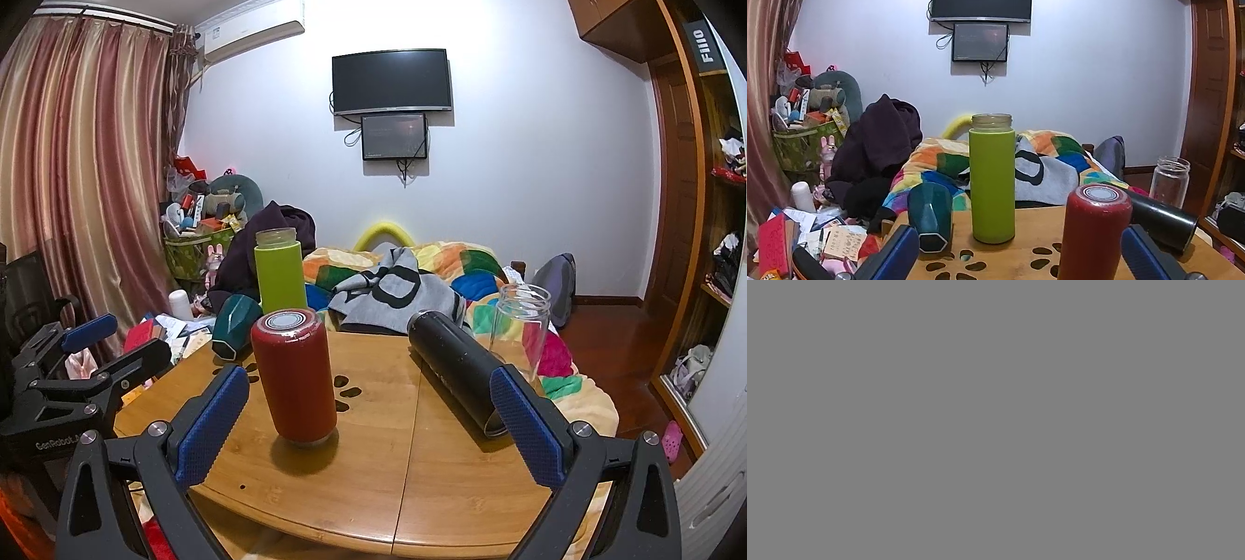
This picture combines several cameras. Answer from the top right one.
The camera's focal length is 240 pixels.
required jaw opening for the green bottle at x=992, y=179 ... 61 mm
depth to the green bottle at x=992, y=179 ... 315 mm
